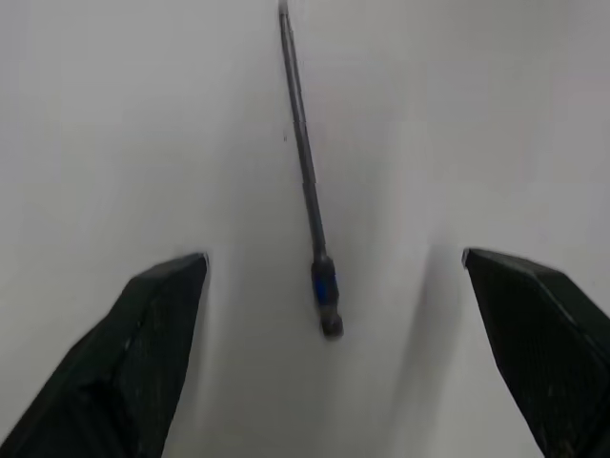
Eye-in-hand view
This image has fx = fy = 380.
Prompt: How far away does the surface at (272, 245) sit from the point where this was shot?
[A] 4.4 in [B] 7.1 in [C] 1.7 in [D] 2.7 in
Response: [A] 4.4 in

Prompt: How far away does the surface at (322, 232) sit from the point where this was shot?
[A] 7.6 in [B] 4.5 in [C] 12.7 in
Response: [B] 4.5 in

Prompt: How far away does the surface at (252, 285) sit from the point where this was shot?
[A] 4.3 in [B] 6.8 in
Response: [A] 4.3 in

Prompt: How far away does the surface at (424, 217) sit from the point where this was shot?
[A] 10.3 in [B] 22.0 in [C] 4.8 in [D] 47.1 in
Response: [C] 4.8 in

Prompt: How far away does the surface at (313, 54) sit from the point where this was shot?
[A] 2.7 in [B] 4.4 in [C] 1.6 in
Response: [B] 4.4 in

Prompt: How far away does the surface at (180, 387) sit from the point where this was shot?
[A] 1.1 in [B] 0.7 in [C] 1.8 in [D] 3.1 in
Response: [D] 3.1 in

